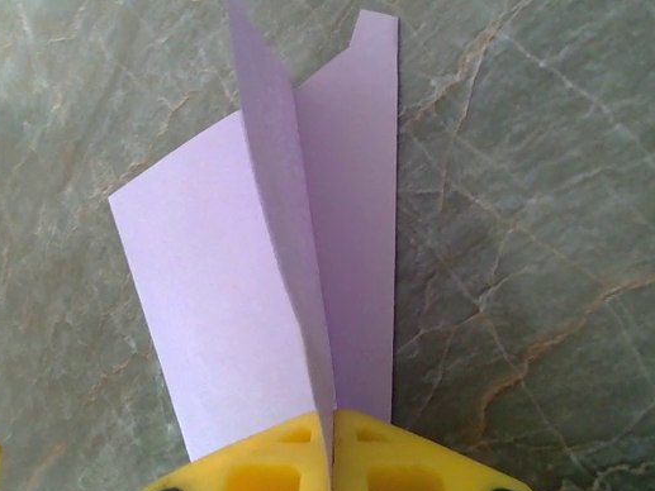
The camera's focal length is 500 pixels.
pixel (541, 120) depth: 8.3 cm
distance from the plane at (254, 291) to pixel (487, 287): 5.4 cm
sensor-to-plane at (254, 291) distance: 11.8 cm
pixel (43, 377) vs pixel (175, 490) closest: Pixel (175, 490)
viewer distance to pixel (637, 287): 7.4 cm
